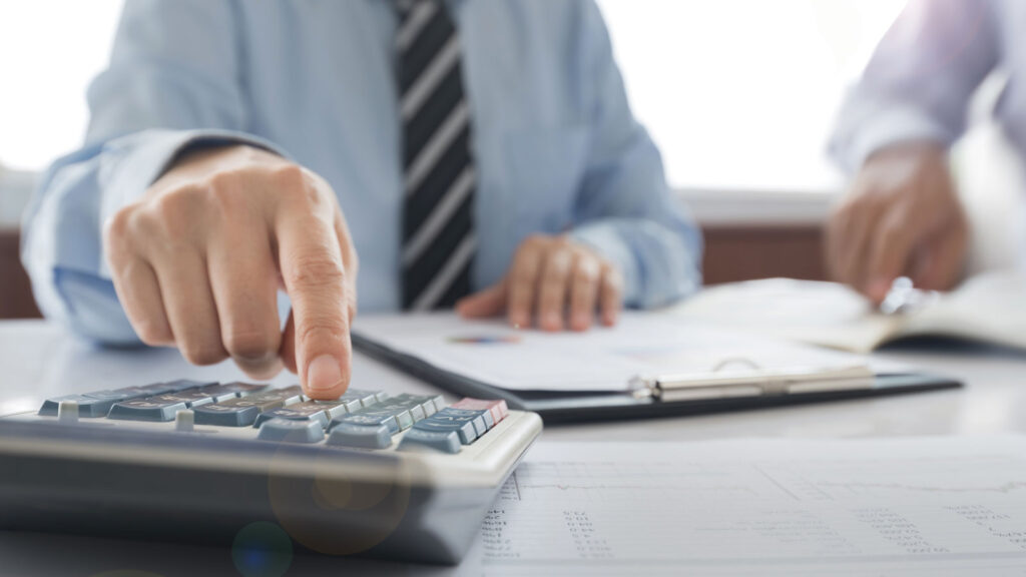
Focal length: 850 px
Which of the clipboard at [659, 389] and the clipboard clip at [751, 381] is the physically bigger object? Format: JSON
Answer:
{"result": "clipboard"}
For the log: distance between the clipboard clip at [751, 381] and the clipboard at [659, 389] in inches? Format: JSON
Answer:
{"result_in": 1.9}
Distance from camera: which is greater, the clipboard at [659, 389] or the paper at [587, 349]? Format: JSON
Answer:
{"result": "paper"}
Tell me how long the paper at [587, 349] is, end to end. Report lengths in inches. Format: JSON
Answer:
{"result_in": 11.3}
